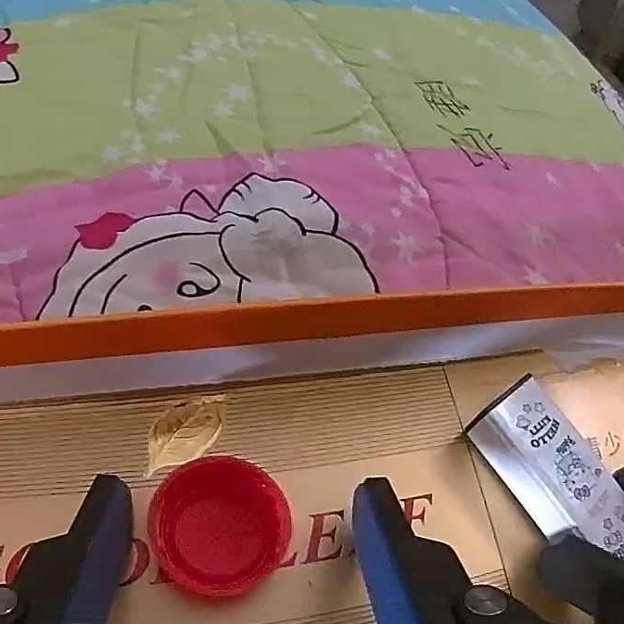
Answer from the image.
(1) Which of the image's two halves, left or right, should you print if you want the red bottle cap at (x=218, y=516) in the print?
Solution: left
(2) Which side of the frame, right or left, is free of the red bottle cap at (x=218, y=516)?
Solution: right
